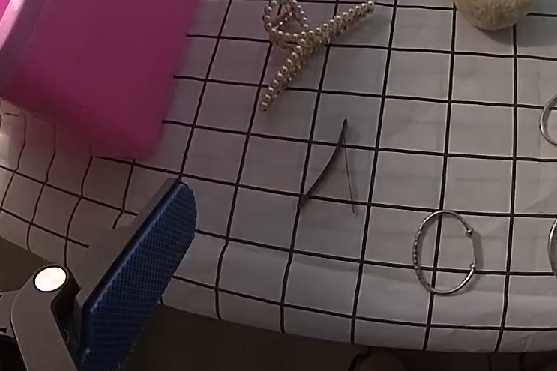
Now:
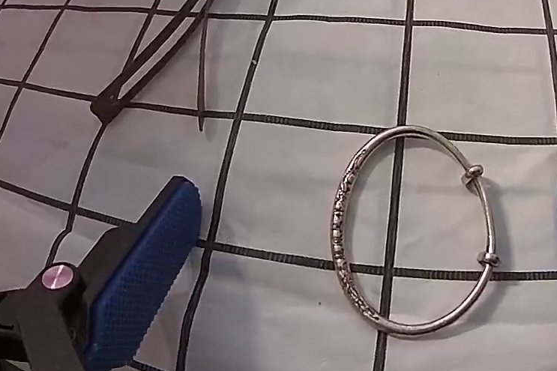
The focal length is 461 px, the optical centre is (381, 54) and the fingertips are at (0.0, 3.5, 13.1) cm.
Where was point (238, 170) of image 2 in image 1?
[372, 230]
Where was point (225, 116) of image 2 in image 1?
[362, 204]
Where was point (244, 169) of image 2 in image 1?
[375, 229]
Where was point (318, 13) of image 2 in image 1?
[401, 148]
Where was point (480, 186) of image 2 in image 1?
[473, 236]
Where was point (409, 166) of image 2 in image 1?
[444, 227]
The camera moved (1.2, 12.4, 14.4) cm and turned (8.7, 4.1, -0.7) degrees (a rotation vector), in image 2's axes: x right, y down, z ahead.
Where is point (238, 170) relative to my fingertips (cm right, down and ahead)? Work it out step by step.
Match in image 1: (372, 230)
Lens distortion: too large to triangulate
Depth ~ 12.0 cm
Right of the camera ~ -3.9 cm
Down from the camera ~ 3.2 cm
From the fingertips = (right, down, depth) - fingertips = (-3.9, 3.2, 12.0) - (0.0, 3.5, 13.1) = (-3.9, -0.3, -1.1) cm
Would closing now pinch that exact spot? maybe
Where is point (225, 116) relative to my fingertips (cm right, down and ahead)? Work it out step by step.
Match in image 1: (362, 204)
Lens distortion: small
Without the rotation = (362, 204) rotated by (-8.7, -4.1, 0.7) degrees = (324, 287)
Shift in y = 287 - 116 = 171 px
Pixels from centre = 287 - 54 = 233 px
Depth = (focal length * move down - pixels from centre * move ahead) / shift = (461 * 12.4 - 233 * 14.4) / 171 = (5716.4 - 3355.2) / 171 = 2361.2 / 171 = 13.8 cm
Right of the camera ~ -4.9 cm
Down from the camera ~ 2.0 cm
From the fingertips = (right, down, depth) - fingertips = (-4.9, 2.0, 13.8) - (0.0, 3.5, 13.1) = (-4.9, -1.5, 0.7) cm
Would closing now pinch that exact spot? maybe
